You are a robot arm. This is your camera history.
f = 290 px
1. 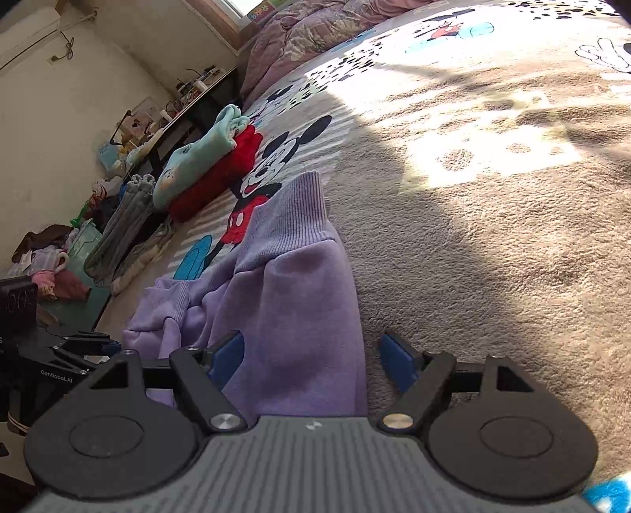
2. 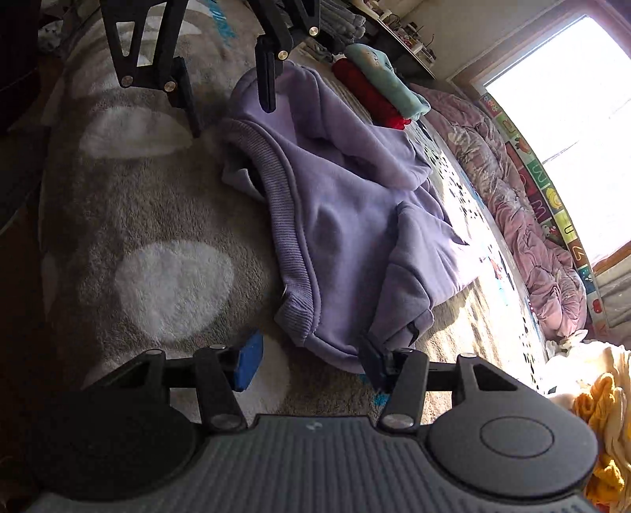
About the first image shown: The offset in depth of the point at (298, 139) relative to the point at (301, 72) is -48.1 cm.
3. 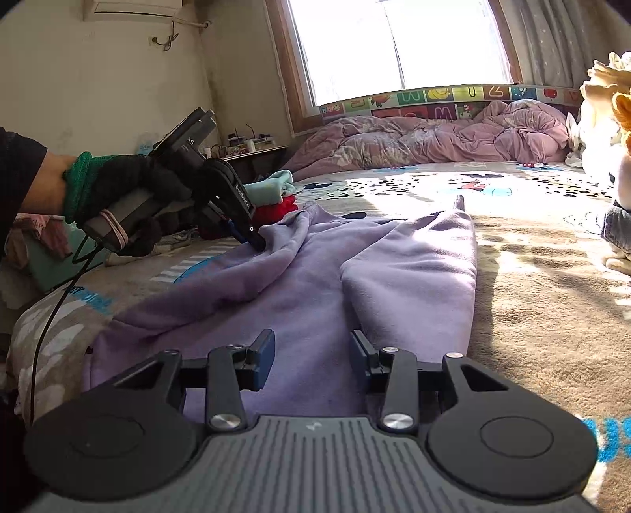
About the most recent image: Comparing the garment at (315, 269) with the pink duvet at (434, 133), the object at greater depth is the pink duvet.
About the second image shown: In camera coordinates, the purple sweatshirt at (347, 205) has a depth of 23.9 cm.
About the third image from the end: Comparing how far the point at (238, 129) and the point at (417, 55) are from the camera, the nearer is the point at (417, 55).
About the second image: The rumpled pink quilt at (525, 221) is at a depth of 119.8 cm.
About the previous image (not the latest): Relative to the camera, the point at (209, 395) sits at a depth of 6.6 cm.
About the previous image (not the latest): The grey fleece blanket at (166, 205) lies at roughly 15.5 cm from the camera.
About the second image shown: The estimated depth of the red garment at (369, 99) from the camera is 52.3 cm.
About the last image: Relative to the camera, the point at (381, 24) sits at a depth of 135.5 cm.
